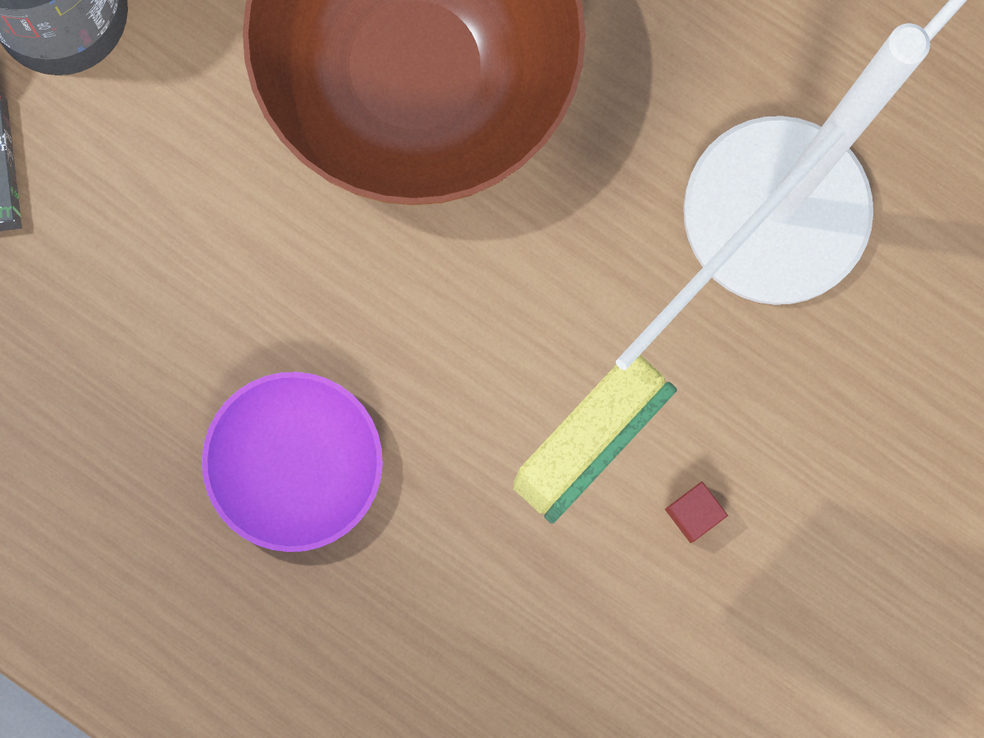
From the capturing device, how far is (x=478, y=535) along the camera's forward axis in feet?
4.67

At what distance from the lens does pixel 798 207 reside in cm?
138.6

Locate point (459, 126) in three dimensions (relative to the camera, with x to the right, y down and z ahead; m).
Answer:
(-0.018, -0.135, 1.443)

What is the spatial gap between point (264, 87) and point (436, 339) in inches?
6.63

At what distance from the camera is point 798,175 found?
45.91 inches

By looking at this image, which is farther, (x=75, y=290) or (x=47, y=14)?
(x=75, y=290)

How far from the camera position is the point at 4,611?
141.5cm

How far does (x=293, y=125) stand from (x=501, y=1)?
0.14 metres

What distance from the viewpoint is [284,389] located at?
141.6 cm

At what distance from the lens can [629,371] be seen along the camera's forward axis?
3.668ft

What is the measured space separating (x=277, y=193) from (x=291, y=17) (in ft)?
0.32

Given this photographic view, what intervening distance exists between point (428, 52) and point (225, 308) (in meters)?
0.18

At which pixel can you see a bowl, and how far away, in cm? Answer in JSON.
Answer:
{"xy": [292, 462], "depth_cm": 142.3}

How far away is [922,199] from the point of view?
57.12 inches

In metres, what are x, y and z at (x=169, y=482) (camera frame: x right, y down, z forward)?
(-0.177, 0.062, 1.424)

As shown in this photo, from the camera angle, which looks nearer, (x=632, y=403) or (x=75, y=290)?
(x=632, y=403)

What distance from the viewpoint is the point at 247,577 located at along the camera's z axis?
142.0 cm

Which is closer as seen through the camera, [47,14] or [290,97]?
[47,14]
